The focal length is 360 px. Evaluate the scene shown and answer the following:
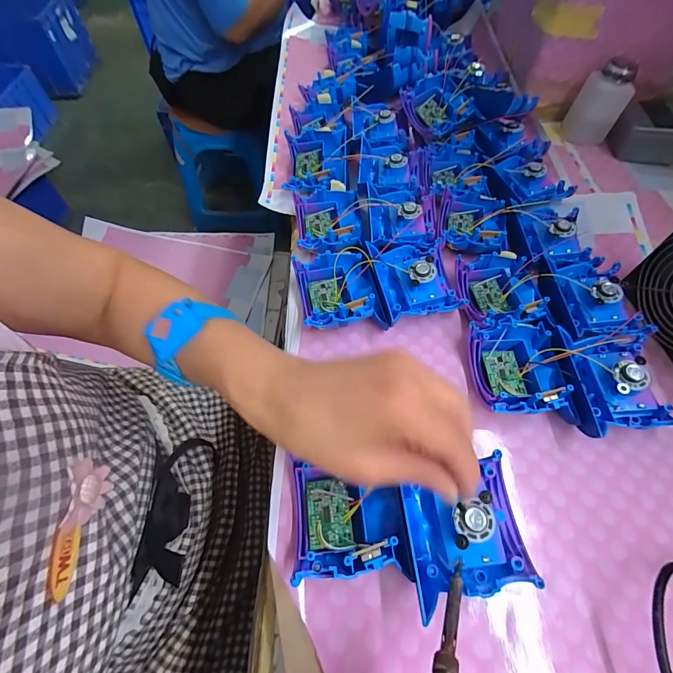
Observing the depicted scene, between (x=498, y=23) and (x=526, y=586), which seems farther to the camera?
(x=498, y=23)

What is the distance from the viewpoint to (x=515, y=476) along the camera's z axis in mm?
291

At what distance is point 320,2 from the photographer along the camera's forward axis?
0.745m

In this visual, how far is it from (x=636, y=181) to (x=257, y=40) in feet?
2.974

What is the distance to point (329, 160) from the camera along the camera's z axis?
43.8cm

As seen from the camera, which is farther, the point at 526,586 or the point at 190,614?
the point at 190,614

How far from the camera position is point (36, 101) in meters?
1.593

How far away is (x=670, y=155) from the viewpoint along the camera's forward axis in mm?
480

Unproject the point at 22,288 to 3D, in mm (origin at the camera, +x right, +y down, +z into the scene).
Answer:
(-191, -31, 224)

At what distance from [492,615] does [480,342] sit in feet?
0.655

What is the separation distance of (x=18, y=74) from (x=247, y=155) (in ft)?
4.154

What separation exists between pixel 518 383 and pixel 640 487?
11.9 cm

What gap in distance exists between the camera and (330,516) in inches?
10.36

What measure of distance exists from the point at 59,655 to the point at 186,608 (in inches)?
8.74

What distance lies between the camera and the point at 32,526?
0.183 meters

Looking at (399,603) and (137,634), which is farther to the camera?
(137,634)

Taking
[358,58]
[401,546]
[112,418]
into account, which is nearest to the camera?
[401,546]

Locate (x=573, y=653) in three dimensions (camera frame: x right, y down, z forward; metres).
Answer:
(0.155, 0.204, 0.240)

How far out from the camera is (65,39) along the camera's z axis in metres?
1.673

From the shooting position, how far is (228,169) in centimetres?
141.6

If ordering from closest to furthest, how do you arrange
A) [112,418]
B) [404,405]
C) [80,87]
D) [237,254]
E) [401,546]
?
1. [404,405]
2. [401,546]
3. [112,418]
4. [237,254]
5. [80,87]

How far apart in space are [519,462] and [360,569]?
155 mm

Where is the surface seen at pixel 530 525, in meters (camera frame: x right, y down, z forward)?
(0.146, 0.140, 0.273)
